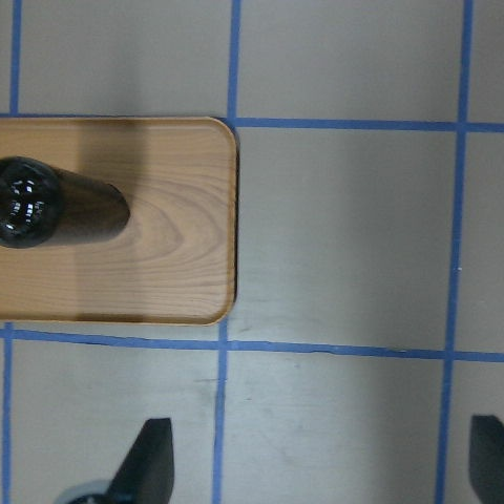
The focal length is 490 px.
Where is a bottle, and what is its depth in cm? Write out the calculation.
Pixel: (23, 204)
Edges: (35, 161), (35, 245)
Size in pixels = 245 - 161 = 84 px
Real size: about 6.4 cm
Depth = focal length * real size / size in pixels = 490 * 6.4 / 84 = 37.3 cm
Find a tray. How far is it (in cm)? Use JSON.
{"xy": [166, 272], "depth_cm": 52.8}
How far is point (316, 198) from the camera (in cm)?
51.8
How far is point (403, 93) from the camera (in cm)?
50.8
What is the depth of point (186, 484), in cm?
54.0
